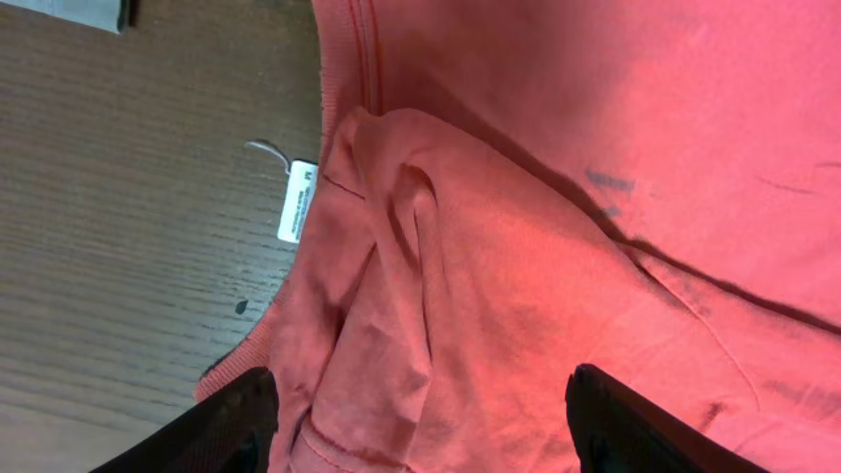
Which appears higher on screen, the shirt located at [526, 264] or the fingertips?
The shirt located at [526, 264] is higher in the photo.
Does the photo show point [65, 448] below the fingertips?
Yes.
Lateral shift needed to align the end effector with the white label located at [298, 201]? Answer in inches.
1.9 in to the left.
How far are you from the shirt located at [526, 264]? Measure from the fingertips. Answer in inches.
3.5 in in a straight line.
